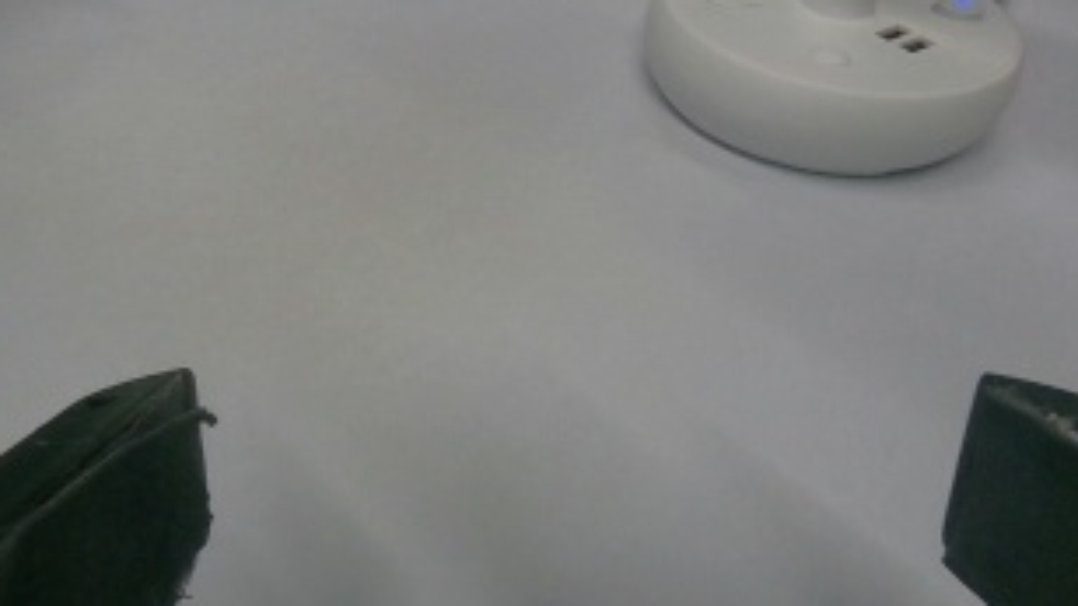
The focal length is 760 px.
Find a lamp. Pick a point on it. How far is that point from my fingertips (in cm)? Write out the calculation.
Where the fingertips would meet: pixel (555, 401), depth ≈ 11.2 cm
Lamp: pixel (834, 54), depth ≈ 22.6 cm
Ahead = object depth - fingertip depth = 22.6 - 11.2 = 11.4 cm
Right of the fingertips ≈ 9.3 cm
Down from the fingertips ≈ -9.7 cm
Total distance = sqrt(ahead^2 + right^2 + down^2) = sqrt(11.4^2 + 9.3^2 + (-9.7)^2) = 17.6 cm
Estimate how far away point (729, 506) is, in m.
0.157
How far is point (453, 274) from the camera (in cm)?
19.9
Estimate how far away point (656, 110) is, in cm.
25.6
